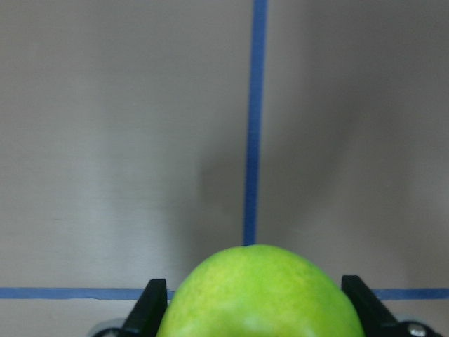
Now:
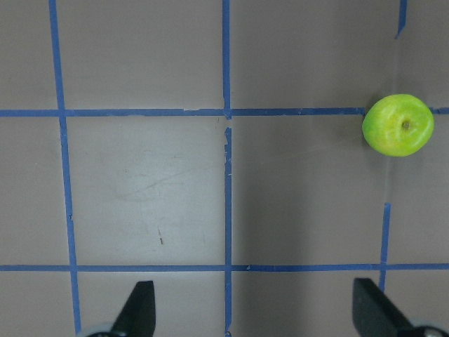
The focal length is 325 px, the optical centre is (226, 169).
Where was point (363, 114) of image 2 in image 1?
out of view
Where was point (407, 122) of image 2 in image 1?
out of view
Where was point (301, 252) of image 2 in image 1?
out of view
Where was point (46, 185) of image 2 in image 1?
out of view
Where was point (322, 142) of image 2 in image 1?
out of view
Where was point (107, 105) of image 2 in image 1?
[36, 281]
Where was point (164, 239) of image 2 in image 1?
out of view
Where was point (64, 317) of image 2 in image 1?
out of view
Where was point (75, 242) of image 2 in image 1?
out of view
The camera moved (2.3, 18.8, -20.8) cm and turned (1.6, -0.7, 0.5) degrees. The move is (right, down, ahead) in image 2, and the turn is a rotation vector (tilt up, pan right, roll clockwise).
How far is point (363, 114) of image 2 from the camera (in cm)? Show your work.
In image 1: out of view, so can't triangulate
Estimated depth ~ 46.6 cm
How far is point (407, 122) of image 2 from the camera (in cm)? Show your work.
In image 1: out of view, so can't triangulate
Estimated depth ~ 40.5 cm
